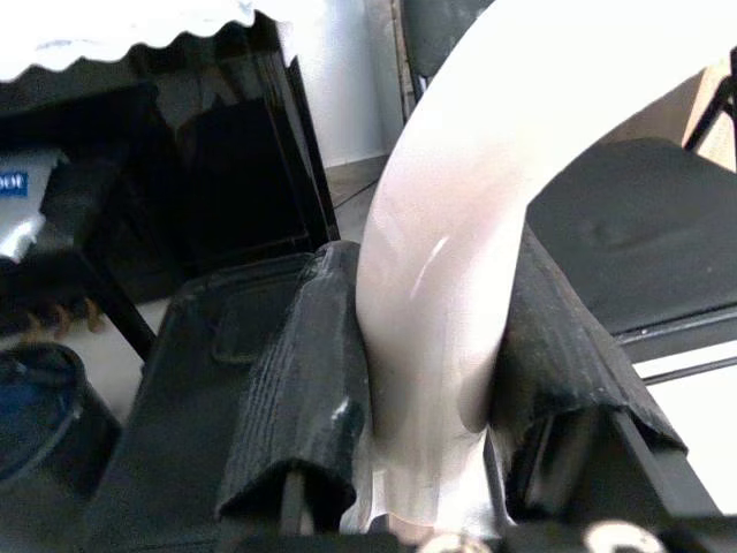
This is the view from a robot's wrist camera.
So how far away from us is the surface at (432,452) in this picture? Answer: Its depth is about 7.5 cm.
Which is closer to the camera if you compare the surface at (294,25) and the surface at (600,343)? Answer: the surface at (600,343)
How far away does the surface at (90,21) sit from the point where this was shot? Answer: It's 50.6 cm away.
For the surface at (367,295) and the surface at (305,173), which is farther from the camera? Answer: The surface at (305,173), it's more distant.
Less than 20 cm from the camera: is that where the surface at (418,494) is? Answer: yes
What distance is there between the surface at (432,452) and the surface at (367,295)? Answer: Estimated: 3.1 cm.
